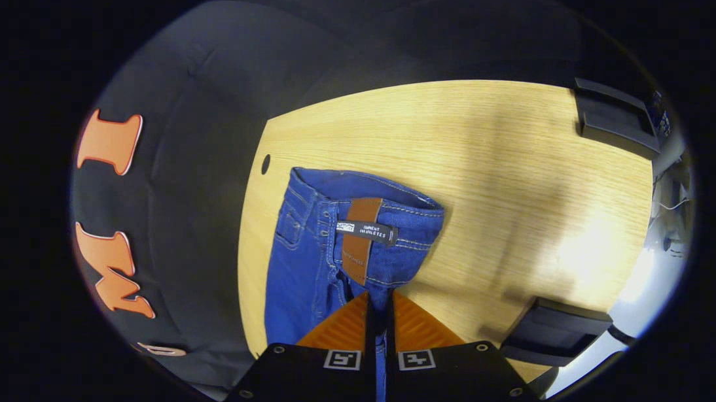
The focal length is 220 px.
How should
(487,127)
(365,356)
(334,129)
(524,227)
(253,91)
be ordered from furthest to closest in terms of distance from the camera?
(253,91), (334,129), (487,127), (524,227), (365,356)

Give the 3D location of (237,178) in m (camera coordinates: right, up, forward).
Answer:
(-0.356, 0.076, 0.542)

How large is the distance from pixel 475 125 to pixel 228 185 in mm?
603

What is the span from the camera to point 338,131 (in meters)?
0.280

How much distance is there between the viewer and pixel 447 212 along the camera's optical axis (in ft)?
0.518

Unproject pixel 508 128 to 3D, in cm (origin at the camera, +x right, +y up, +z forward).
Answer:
(11.9, 6.8, 12.6)

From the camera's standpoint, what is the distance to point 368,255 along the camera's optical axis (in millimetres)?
140

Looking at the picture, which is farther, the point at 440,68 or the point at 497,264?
the point at 440,68

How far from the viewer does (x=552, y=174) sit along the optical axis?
0.100 meters

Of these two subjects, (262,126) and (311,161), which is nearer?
(311,161)

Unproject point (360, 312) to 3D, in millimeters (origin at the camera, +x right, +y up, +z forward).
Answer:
(0, -74, 107)

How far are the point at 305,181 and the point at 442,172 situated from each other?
20.4 centimetres

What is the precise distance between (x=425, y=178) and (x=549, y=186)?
0.107 m

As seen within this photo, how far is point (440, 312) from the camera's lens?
144mm

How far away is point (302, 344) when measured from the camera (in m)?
0.072

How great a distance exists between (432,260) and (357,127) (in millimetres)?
199

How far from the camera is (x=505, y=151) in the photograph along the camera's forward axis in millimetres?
128

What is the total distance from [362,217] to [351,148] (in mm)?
132

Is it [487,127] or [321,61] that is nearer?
[487,127]

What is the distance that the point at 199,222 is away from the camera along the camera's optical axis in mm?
461

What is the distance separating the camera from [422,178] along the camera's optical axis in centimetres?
17.8

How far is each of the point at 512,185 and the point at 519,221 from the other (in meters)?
0.031

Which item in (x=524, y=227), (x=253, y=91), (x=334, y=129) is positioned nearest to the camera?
(x=524, y=227)
